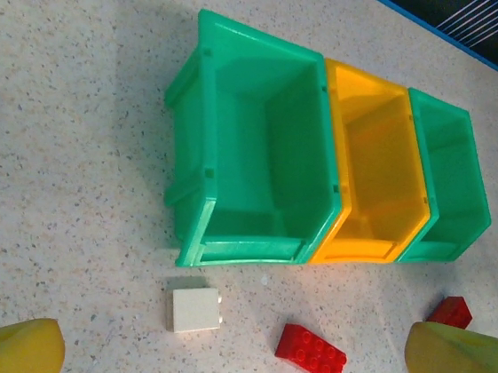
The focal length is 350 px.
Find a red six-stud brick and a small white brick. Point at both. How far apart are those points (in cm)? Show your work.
Red six-stud brick: pixel (312, 353), depth ≈ 30.4 cm
Small white brick: pixel (195, 310), depth ≈ 26.5 cm
Offset in the image plane ≈ 11.1 cm
Depth offset = 30.4 - 26.5 = 3.9 cm
Straight-line distance = √(offset in the image plane² + depth offset²) = √(11.1² + 3.9²) = 11.8 cm
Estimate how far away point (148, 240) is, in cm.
27.4
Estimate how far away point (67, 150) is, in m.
0.257
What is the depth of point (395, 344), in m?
0.388
